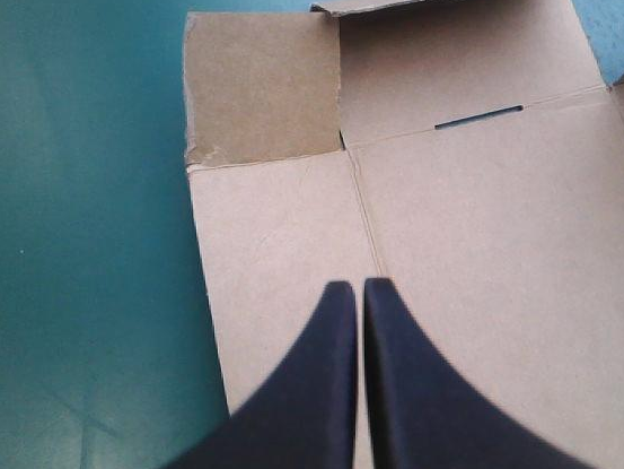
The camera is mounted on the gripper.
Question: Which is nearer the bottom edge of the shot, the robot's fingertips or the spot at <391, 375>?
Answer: the spot at <391, 375>

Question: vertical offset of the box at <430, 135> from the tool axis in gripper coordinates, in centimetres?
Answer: 3.1 centimetres down

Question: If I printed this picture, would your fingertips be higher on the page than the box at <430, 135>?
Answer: no

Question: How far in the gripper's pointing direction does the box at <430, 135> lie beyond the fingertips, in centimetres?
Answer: about 24.3 centimetres

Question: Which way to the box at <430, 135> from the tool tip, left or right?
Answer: right

